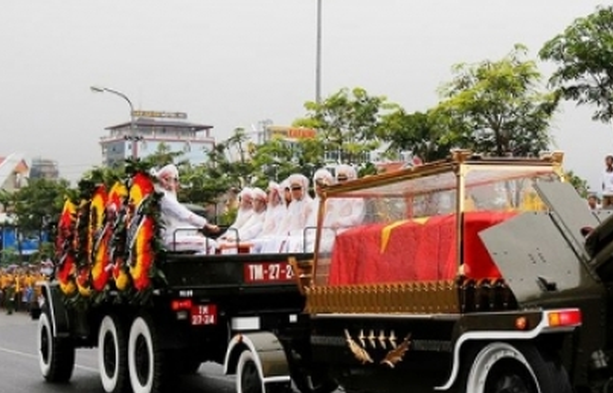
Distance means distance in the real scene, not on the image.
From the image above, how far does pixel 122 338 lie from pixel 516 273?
6817 millimetres

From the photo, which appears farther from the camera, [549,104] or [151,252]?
[549,104]

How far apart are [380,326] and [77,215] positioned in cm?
697

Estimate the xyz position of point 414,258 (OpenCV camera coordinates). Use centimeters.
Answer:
(84, 48, 875)

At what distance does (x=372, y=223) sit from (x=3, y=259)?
179 ft

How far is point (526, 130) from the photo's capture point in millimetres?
28985

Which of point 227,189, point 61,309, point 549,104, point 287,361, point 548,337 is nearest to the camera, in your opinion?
point 548,337

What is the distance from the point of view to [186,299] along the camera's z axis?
1201 centimetres

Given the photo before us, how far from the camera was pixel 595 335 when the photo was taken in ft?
24.3

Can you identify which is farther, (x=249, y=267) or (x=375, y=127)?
(x=375, y=127)

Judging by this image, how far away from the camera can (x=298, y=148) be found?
35729 mm

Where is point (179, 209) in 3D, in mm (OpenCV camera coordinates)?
(-1443, 147, 12639)

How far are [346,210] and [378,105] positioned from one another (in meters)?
24.3

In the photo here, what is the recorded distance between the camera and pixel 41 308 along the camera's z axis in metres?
16.3

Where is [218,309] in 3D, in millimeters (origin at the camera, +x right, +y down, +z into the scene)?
(-947, 1227, 12064)

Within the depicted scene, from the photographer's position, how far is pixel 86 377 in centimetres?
1634

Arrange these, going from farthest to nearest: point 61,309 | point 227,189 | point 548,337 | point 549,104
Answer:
point 227,189
point 549,104
point 61,309
point 548,337

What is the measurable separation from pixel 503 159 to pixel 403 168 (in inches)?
43.2

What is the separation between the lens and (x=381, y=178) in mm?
9486

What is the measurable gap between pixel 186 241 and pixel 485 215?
5096mm

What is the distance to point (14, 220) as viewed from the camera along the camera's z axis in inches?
2614

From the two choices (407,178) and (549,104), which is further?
(549,104)

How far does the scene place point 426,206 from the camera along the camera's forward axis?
28.8 feet
